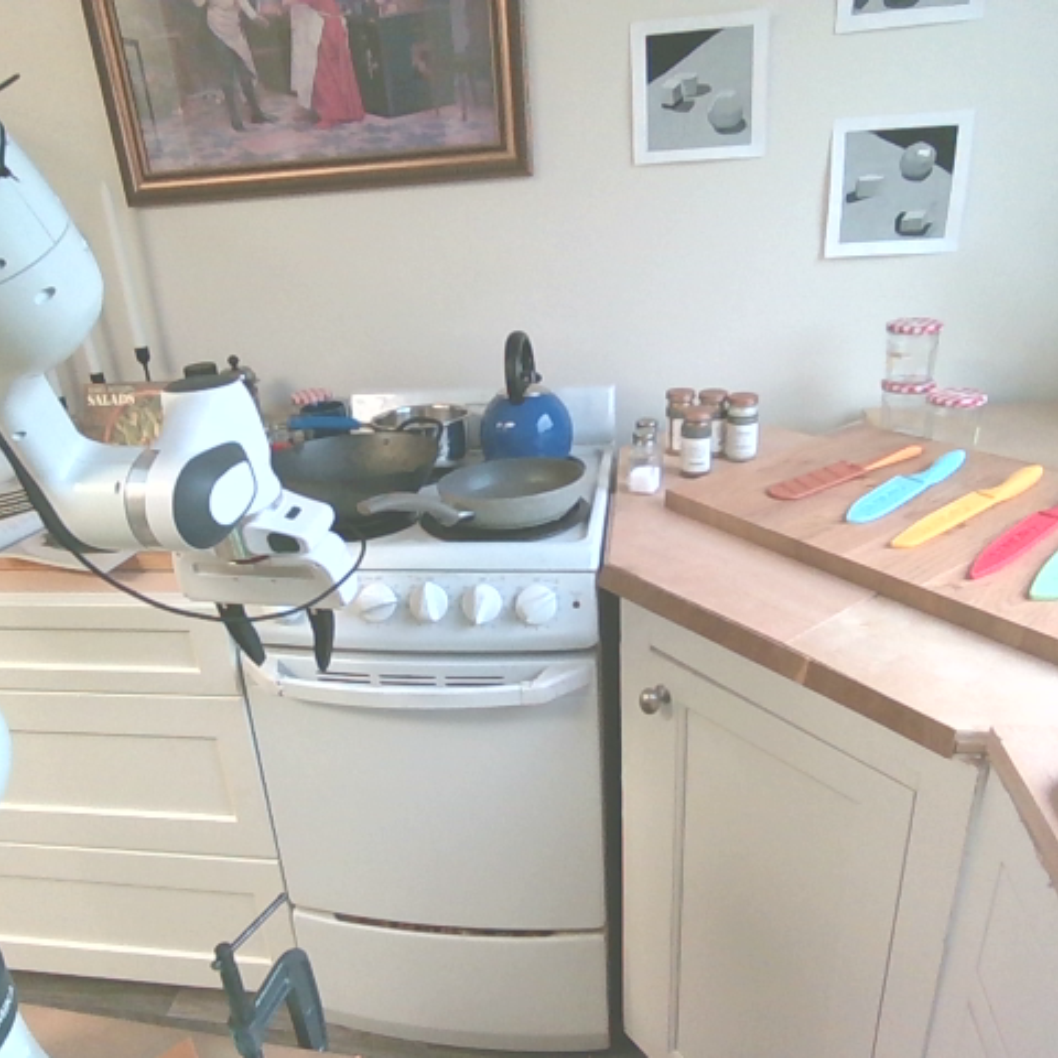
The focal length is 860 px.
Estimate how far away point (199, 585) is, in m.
0.941
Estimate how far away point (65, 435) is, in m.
0.745
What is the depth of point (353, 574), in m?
0.912
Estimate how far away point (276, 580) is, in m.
0.906
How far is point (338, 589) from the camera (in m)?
0.887
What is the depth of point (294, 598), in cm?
91.4
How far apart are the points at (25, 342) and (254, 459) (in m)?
0.269
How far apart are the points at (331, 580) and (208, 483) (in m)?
0.185
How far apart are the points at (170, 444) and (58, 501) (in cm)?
10.9
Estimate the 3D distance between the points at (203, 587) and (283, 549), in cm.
14.1
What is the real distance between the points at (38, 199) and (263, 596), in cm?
47.1
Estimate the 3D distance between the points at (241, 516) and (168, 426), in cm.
10.1
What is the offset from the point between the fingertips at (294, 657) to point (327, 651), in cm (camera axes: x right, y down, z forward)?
4.4, -1.2, -3.0
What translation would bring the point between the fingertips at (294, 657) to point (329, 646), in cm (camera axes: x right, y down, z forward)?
4.5, -1.6, -2.6
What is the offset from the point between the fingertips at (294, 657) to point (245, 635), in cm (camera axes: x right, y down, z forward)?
-5.1, -2.8, -1.7
